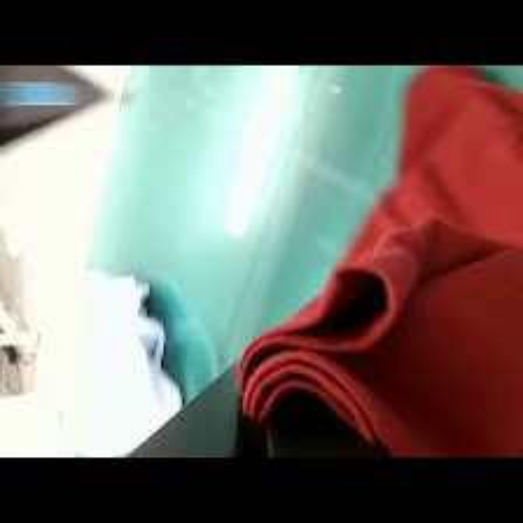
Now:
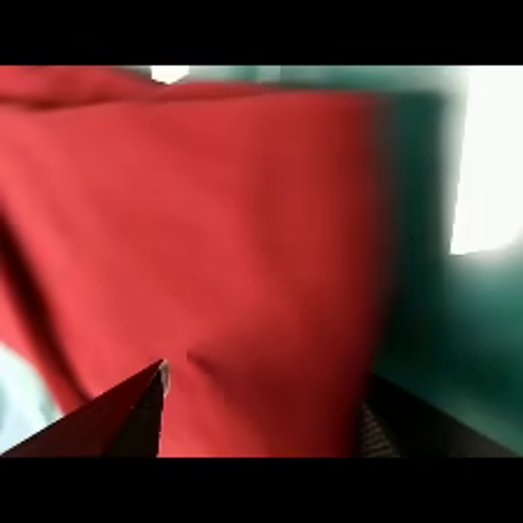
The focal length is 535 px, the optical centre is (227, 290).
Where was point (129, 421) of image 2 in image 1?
on the gripper
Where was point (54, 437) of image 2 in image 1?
on the gripper
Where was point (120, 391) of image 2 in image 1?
on the gripper
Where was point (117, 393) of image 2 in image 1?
on the gripper
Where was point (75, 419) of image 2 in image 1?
on the gripper
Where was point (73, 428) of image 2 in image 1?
on the gripper
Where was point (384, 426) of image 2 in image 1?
on the gripper
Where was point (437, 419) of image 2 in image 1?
on the gripper
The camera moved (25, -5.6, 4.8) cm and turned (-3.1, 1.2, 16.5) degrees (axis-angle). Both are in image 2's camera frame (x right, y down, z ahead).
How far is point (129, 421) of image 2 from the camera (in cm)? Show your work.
Same point in image 1: it moves with the camera, so can't triangulate
Depth ≈ 15.7 cm
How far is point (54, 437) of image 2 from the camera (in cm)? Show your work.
Same point in image 1: it moves with the camera, so can't triangulate
Depth ≈ 13.7 cm
